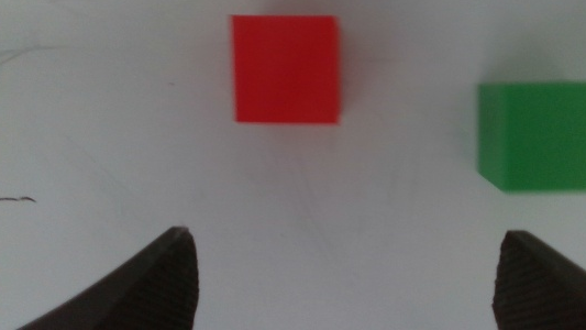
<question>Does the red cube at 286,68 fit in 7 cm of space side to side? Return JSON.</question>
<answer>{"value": true}</answer>
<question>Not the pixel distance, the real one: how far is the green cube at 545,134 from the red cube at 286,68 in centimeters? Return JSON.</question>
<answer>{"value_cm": 12.2}</answer>
